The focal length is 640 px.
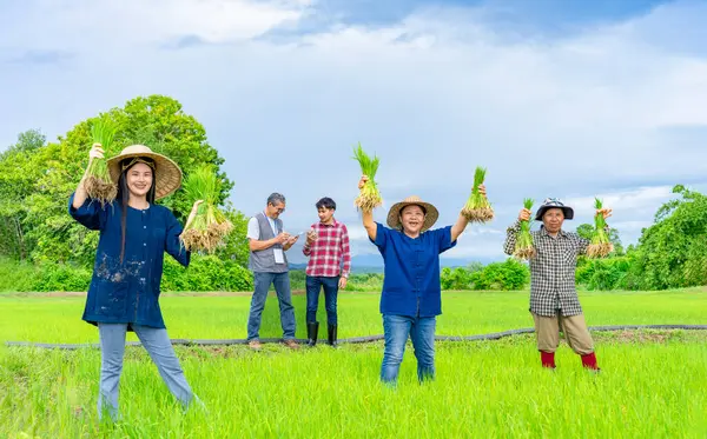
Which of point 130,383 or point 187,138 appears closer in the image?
point 130,383

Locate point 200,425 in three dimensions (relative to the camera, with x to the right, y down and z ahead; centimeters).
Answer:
(-99, 134, 415)

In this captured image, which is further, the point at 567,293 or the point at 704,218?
the point at 704,218

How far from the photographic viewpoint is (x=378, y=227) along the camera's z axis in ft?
18.5

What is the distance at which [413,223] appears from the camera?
560 centimetres

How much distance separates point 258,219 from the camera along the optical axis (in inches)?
341

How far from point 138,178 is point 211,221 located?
837 mm

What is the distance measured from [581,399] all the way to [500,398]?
0.58m

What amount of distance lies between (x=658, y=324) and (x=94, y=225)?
1107cm

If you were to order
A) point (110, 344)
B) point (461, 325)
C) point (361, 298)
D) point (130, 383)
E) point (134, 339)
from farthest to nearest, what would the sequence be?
point (361, 298), point (461, 325), point (134, 339), point (130, 383), point (110, 344)

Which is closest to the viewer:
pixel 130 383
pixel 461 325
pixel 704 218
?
pixel 130 383

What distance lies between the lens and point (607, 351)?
8023 mm

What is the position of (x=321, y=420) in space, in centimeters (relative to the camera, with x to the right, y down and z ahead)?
(-21, 133, 422)

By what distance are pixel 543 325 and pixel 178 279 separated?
74.1 ft

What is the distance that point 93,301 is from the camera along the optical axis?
4.45 meters

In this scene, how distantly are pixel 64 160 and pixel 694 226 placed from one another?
107 ft

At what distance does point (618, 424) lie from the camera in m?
4.03

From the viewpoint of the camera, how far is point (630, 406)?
4.55 meters

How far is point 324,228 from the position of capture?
877 centimetres

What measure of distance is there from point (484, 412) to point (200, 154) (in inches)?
1183

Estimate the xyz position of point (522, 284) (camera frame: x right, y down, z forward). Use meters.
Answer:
(6.95, 2.66, 26.28)

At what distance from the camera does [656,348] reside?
27.5ft
